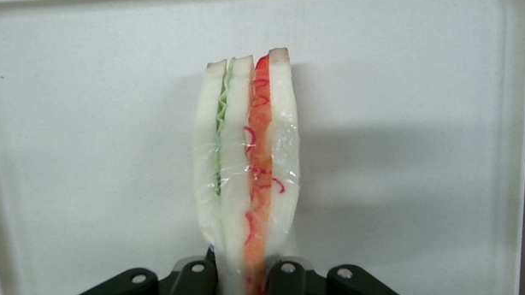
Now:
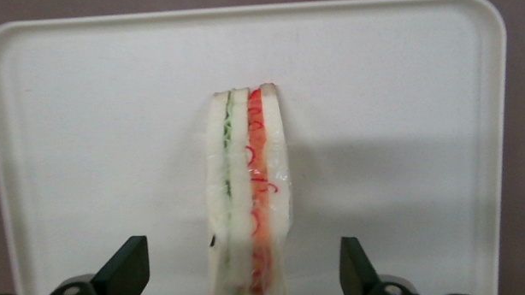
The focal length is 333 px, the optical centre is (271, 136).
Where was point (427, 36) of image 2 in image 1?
[446, 12]
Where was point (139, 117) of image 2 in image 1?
[128, 105]
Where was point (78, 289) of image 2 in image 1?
on the gripper
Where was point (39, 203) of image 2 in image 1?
[20, 201]
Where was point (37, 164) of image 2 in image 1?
[15, 159]
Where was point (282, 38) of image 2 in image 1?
[286, 16]
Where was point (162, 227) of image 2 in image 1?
[156, 225]
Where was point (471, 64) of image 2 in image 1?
[494, 43]
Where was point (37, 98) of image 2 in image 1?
[12, 86]
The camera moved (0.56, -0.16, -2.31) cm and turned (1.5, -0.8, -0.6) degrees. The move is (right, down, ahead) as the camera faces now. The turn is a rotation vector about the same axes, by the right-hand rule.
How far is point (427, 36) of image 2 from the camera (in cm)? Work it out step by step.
In image 1: (446, 12)
Lens distortion: small
With the camera's turn undone = (446, 12) rotated by (-1.5, 0.8, 0.6) degrees = (452, 23)
Disparity in x = 452 − 427 = 25 px
Pixels from centre = 452 − 271 = 181 px
Depth = (focal length × move right − pixels from centre × move ahead) / disparity = (333 × 0.56 − 181 × (-2.31)) / 25 = (186.48 − (-418.11)) / 25 = 604.59 / 25 = 24.2 cm
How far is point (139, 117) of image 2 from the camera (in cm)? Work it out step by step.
In image 1: (128, 105)
Lens distortion: small
With the camera's turn undone = (128, 105) rotated by (-1.5, 0.8, 0.6) degrees = (134, 112)
Disparity in x = 134 − 139 = -5 px, too small to triangulate
Estimated depth ≈ 25.3 cm
